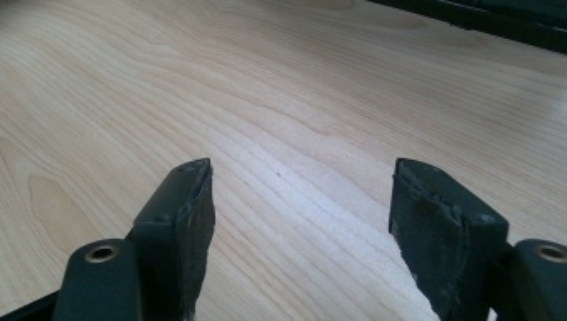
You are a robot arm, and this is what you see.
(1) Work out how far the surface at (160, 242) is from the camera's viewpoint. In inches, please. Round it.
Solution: The surface at (160, 242) sits about 3 in away.
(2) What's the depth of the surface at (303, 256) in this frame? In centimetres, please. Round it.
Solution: The camera is 17 cm from the surface at (303, 256).
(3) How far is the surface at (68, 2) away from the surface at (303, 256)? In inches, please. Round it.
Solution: roughly 13 in
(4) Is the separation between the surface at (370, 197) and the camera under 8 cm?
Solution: Nope.
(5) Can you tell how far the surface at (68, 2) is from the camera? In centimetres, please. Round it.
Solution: It's about 34 cm away.
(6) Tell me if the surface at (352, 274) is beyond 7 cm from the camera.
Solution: Yep.
